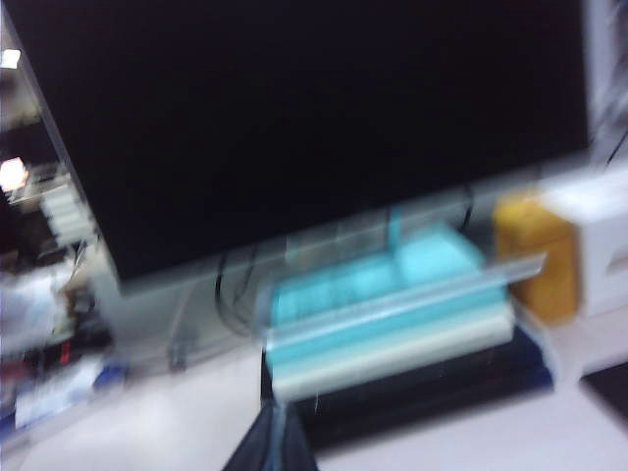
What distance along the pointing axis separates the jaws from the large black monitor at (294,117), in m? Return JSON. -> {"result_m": 0.38}
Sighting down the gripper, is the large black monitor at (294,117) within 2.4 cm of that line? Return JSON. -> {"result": false}
